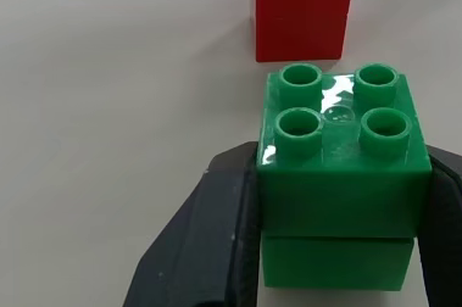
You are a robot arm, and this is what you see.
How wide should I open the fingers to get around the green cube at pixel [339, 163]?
I'd say 3.1 centimetres.
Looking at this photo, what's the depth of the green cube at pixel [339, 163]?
Estimated at 8.6 centimetres.
